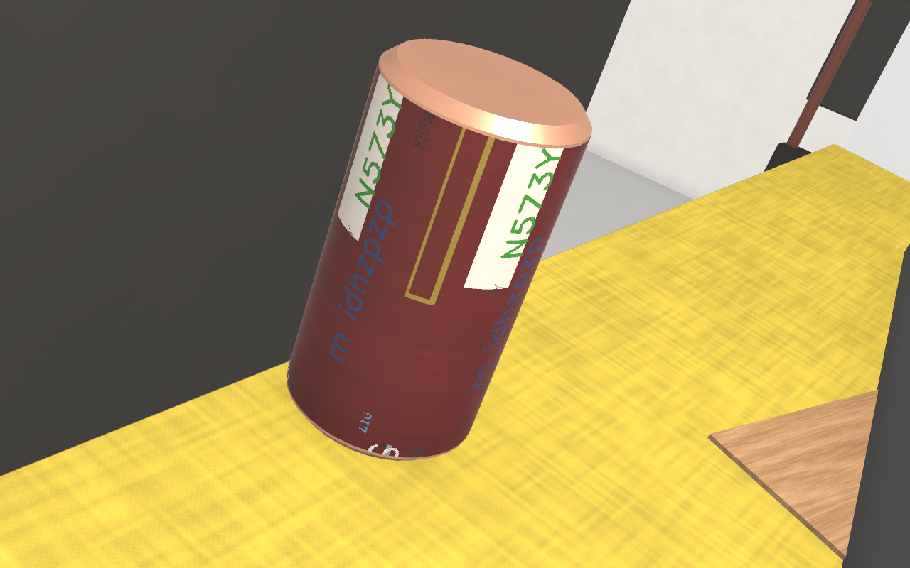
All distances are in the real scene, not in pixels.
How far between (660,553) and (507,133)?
0.499 ft

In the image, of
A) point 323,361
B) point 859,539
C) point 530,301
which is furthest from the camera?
point 530,301

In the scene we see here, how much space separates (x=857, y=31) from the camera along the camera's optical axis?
237.0cm

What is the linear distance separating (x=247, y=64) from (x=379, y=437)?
341 mm

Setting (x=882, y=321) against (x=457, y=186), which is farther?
(x=882, y=321)

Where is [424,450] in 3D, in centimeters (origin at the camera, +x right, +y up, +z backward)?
(-1.0, -5.3, -34.2)

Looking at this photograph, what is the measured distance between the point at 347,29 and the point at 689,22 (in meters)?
2.708

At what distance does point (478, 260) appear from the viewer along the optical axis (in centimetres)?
30.6

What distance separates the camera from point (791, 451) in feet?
1.399

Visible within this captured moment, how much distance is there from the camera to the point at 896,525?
32.8 centimetres

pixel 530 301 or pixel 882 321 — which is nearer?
pixel 530 301

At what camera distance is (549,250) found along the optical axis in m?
2.699

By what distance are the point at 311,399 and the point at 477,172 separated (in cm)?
9.8

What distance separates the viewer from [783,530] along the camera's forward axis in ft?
1.252

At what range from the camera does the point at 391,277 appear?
31.0 centimetres

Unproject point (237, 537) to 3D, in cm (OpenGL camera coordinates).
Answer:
(-6.0, -7.0, -29.6)

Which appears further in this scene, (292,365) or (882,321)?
(882,321)

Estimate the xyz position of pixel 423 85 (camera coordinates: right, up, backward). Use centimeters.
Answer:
(-0.9, 5.4, -29.1)

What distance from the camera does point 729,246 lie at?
0.602 meters

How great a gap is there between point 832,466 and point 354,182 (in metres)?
0.236

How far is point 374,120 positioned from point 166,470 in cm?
11.8

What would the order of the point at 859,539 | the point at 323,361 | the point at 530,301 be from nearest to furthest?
the point at 323,361 → the point at 859,539 → the point at 530,301

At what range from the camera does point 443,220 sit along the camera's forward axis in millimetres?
299
